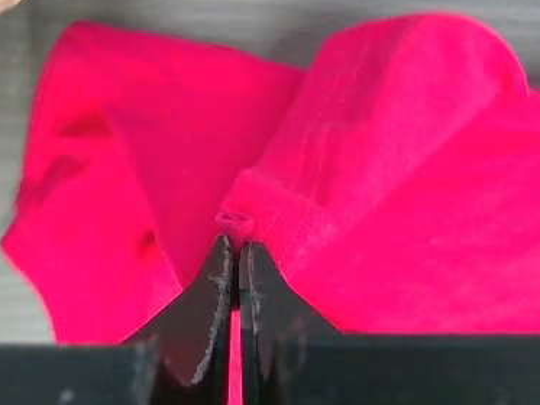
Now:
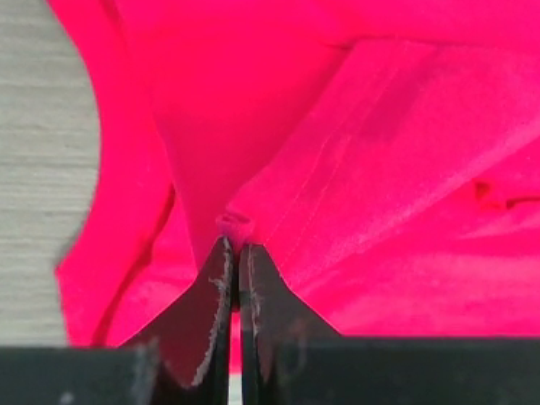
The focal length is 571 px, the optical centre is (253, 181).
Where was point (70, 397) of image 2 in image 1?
on the gripper
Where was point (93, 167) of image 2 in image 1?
hidden
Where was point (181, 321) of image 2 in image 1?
on the gripper
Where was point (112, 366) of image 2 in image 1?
on the gripper
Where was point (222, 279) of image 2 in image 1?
on the gripper
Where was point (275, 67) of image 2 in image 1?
hidden
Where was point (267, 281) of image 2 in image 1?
on the gripper
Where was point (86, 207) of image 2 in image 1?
out of view
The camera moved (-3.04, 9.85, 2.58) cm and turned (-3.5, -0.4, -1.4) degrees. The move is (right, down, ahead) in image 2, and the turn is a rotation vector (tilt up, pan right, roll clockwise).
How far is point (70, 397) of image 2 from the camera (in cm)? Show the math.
Match in image 1: it moves with the camera, so can't triangulate
Estimated depth ≈ 3.2 cm
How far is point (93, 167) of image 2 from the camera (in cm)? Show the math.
Match in image 1: hidden, so can't triangulate
Estimated depth ≈ 29.8 cm
